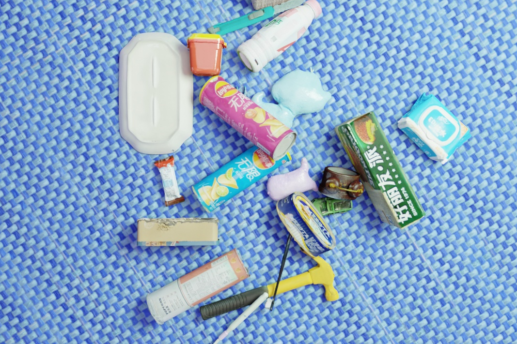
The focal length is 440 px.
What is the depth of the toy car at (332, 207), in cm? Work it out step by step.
Edge pixels: (315, 207), (352, 203)
Real size parallel to the image plane ≈ 8.1 cm
Size in pixels = sqrt((352 - 315)^2 + (207 - 203)^2) = 37 px
Distance from the camera = focal length * real size / size in pixels = 440 * 8.1 / 37 = 96.3 cm
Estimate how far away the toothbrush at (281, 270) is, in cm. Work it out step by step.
Edge pixels: (291, 235), (266, 309)
Real size parallel to the image plane ≈ 16.5 cm
Size in pixels = sqrt((291 - 266)^2 + (309 - 235)^2) = 78 px
Distance from the camera = focal length * real size / size in pixels = 440 * 16.5 / 78 = 93.1 cm
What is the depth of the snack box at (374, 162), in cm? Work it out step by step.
Edge pixels: (352, 118), (407, 225)
Real size parallel to the image plane ≈ 25.2 cm
Size in pixels = sqrt((407 - 352)^2 + (225 - 118)^2) = 120 px
Distance from the camera = focal length * real size / size in pixels = 440 * 25.2 / 120 = 92.4 cm
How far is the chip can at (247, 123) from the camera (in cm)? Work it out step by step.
Edge pixels: (204, 84), (289, 150)
Real size parallel to the image plane ≈ 21.8 cm
Size in pixels = sqrt((289 - 204)^2 + (150 - 84)^2) = 108 px
Distance from the camera = focal length * real size / size in pixels = 440 * 21.8 / 108 = 88.8 cm
